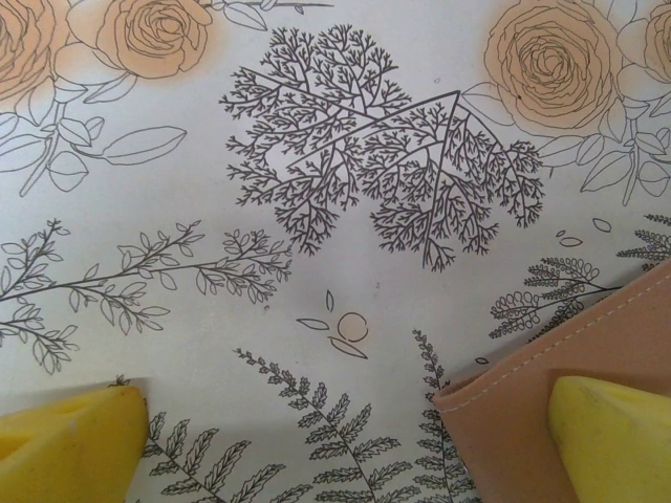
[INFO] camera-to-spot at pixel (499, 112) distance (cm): 11
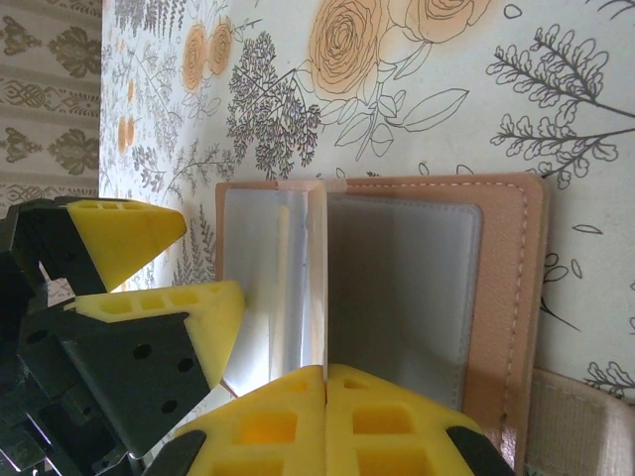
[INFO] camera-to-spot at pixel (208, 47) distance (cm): 22
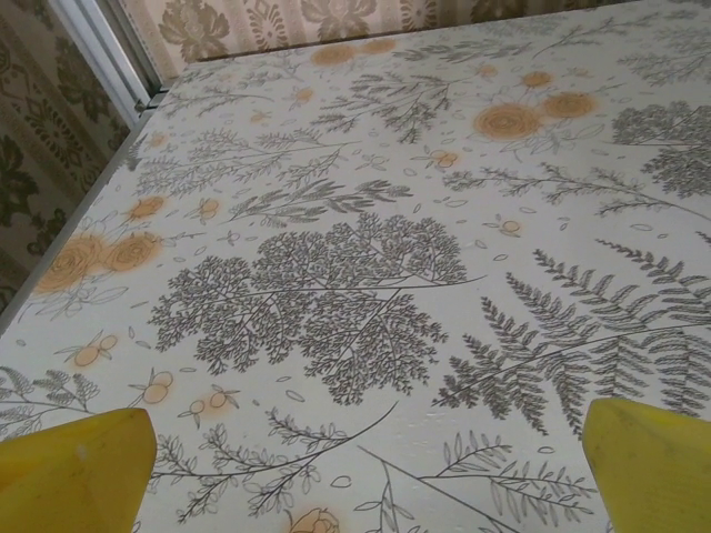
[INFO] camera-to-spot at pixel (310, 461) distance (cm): 16
